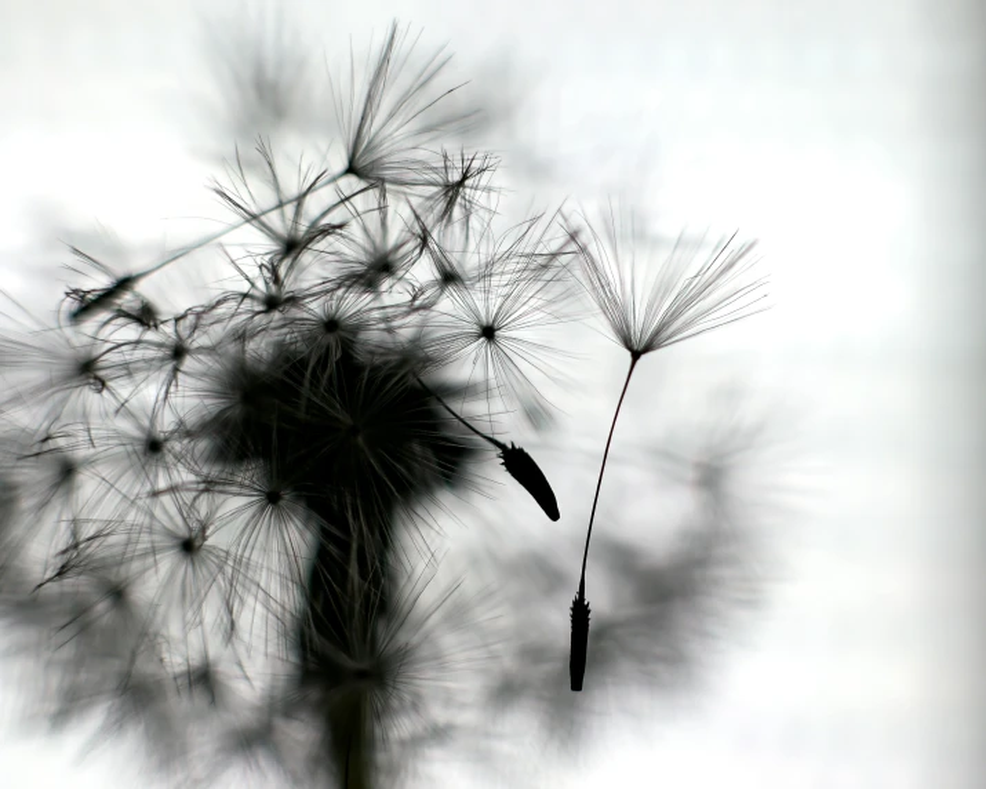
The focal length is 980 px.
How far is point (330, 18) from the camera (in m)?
0.038
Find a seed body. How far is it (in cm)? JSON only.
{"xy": [530, 479], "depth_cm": 3.4}
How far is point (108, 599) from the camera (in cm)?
3.7
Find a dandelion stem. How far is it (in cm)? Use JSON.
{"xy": [601, 472], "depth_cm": 3.4}
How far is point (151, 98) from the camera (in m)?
0.039
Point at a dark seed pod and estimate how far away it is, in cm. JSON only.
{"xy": [578, 640], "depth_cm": 3.6}
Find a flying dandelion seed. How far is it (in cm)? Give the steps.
Location: (655, 316)
Edge pixels: (572, 688), (680, 242)
Span in pixels = sqrt((680 - 572)**2 + (688 - 242)**2) = 459 px
Actual span ~ 1.7 cm
Distance = focal length * actual span / span in pixels = 980 * 1.7 / 459 = 3.6 cm
